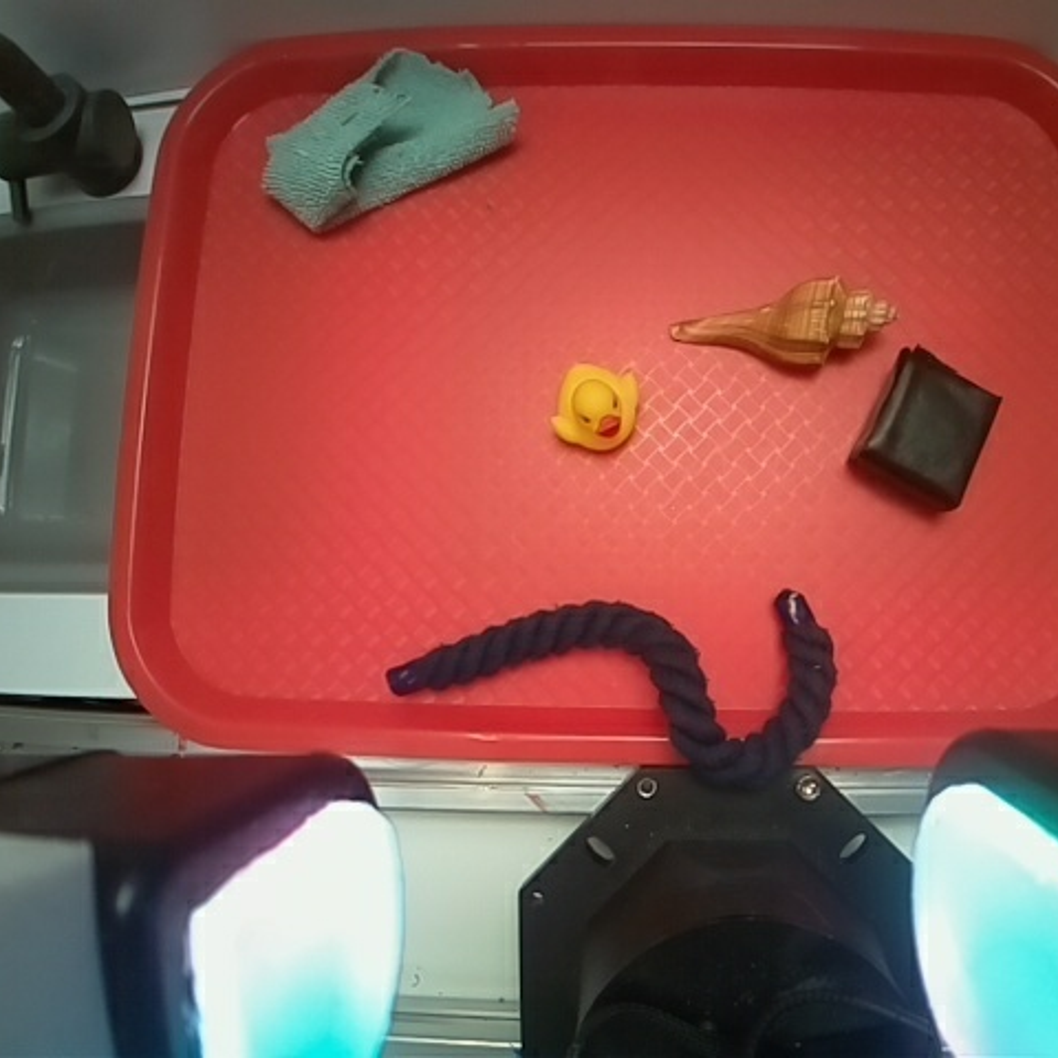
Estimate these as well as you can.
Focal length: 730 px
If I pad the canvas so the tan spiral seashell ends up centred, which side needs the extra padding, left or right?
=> Right.
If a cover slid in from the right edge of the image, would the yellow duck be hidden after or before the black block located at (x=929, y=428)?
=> After.
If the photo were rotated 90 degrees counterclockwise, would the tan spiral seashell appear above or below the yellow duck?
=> Above.
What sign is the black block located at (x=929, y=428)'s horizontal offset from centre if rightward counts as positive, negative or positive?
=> Positive.
